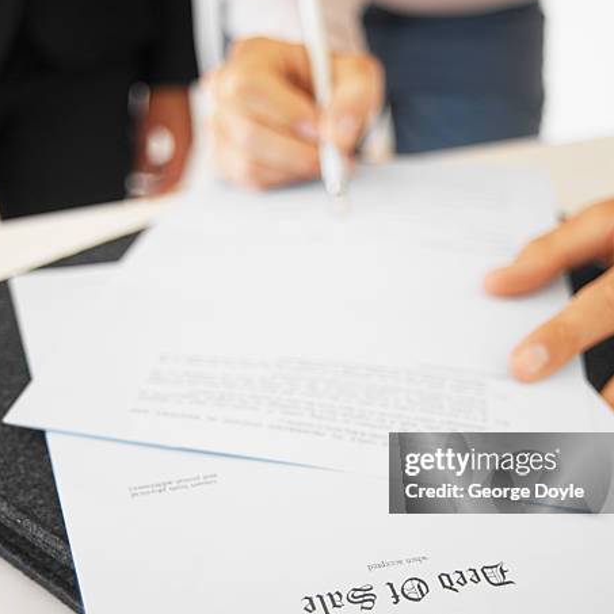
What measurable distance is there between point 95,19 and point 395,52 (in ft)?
1.46

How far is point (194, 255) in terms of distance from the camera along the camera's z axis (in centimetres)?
60

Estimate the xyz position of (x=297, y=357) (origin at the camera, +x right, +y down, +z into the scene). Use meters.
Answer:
(-0.01, 0.03, 0.46)

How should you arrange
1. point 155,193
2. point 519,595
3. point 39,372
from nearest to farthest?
point 519,595 < point 39,372 < point 155,193

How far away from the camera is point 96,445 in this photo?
406mm

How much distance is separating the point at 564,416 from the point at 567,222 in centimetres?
17

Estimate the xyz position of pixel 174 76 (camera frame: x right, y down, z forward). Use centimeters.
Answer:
(-23, -40, 130)

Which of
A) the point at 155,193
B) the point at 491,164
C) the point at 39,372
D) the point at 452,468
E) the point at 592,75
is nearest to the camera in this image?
the point at 452,468

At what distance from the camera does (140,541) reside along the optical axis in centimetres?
35

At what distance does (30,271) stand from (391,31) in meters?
0.74

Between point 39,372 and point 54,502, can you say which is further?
point 39,372

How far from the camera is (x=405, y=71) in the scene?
45.1 inches

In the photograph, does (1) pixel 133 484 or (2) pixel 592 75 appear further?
(2) pixel 592 75

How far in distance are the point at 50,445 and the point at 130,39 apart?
92 centimetres

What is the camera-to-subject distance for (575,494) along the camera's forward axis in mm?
368

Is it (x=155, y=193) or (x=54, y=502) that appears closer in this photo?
(x=54, y=502)

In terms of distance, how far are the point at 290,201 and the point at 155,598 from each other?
441 mm

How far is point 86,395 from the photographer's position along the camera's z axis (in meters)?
0.44

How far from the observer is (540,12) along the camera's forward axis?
1.13 m

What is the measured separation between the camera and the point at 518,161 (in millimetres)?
823

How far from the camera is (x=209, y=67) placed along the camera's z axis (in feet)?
8.25

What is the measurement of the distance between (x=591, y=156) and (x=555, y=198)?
0.65 ft

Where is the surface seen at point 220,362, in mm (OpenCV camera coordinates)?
(-54, 35, 459)
